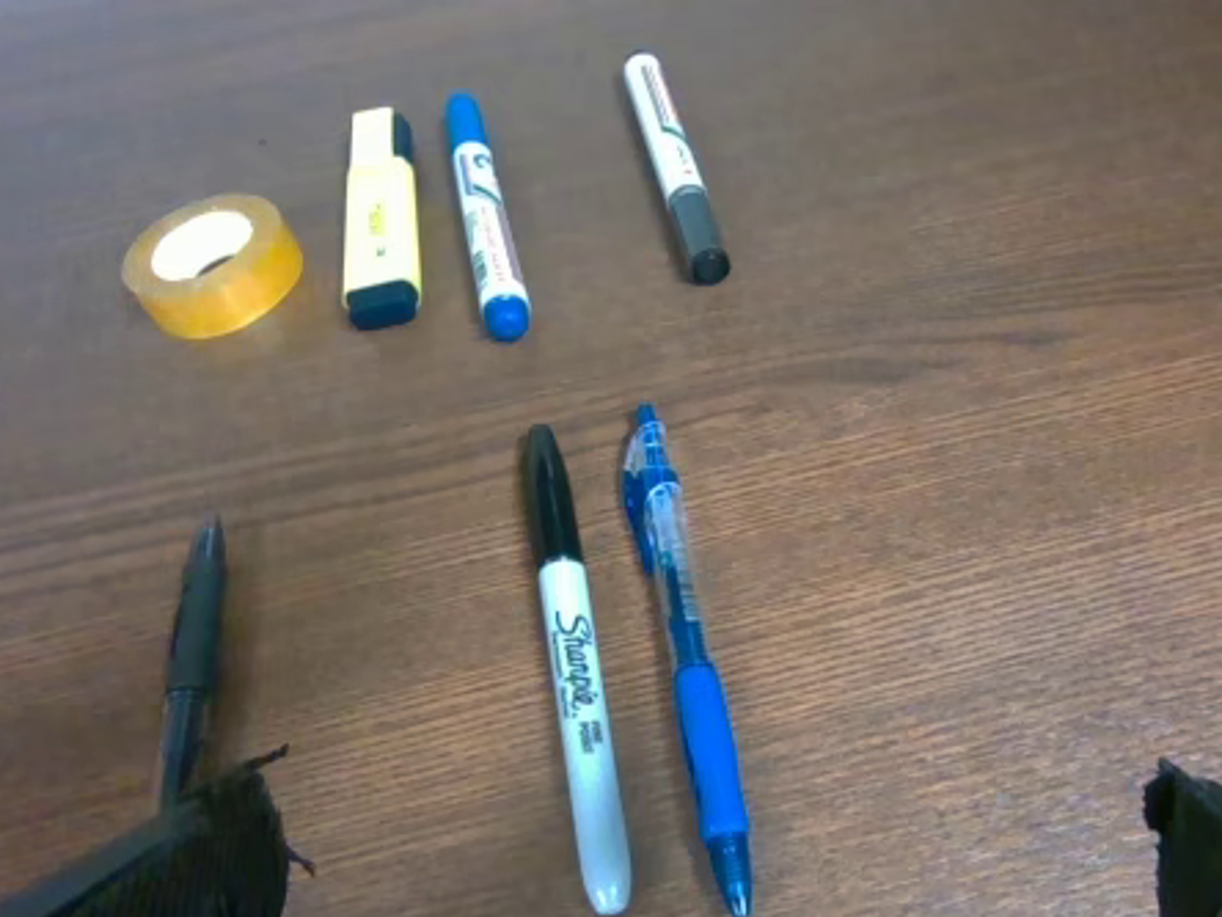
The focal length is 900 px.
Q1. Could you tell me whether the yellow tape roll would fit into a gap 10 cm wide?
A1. yes

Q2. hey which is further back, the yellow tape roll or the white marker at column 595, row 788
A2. yellow tape roll

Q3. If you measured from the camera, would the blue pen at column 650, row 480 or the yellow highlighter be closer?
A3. blue pen

